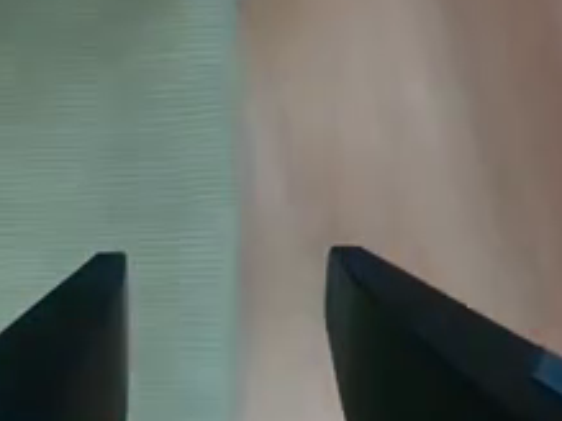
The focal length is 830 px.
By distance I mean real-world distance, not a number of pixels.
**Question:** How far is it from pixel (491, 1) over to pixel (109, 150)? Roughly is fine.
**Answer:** Approx. 11 centimetres.

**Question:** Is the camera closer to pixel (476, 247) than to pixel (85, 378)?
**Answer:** Nope.

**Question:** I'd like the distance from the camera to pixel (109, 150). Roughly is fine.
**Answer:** Approx. 23 centimetres.

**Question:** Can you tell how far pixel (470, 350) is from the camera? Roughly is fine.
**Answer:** Approx. 8 centimetres.

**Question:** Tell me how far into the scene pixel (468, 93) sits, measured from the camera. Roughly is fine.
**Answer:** Approx. 23 centimetres.

